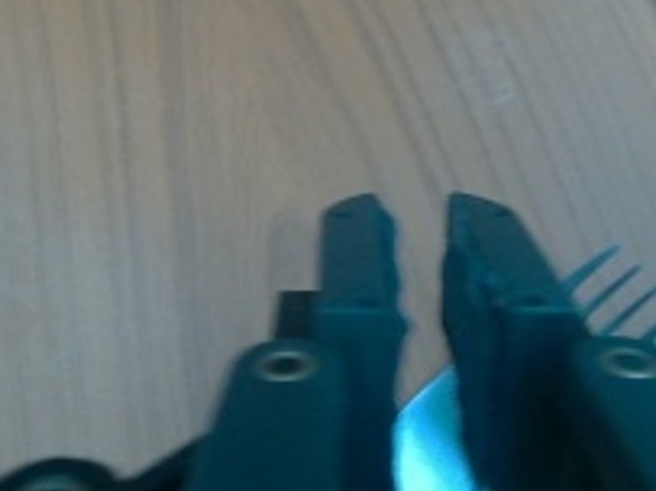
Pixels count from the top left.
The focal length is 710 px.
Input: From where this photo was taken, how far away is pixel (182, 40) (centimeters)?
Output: 18.0cm
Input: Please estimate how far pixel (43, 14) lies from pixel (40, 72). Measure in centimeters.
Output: 1.8cm
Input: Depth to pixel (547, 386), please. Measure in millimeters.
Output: 75mm
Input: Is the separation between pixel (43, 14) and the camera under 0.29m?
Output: Yes
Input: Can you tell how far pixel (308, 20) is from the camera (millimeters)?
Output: 182mm
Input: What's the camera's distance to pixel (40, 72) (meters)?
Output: 0.177m
